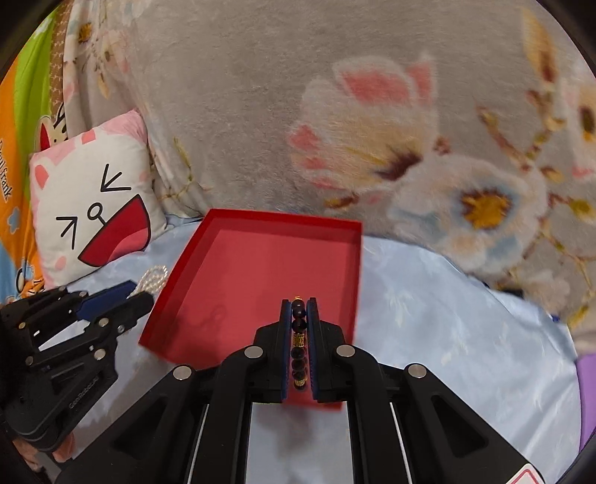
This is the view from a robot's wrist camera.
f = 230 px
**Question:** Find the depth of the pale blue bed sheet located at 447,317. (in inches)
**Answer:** The pale blue bed sheet located at 447,317 sits about 9.6 in away.

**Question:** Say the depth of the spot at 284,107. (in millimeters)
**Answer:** It's roughly 234 mm from the lens.

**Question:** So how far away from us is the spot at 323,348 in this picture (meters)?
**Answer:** Estimated at 0.084 m.

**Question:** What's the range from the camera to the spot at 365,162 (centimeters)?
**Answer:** 24.9 cm.

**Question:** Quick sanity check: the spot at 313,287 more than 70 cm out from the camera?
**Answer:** no

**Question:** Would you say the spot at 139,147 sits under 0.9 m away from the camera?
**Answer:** yes

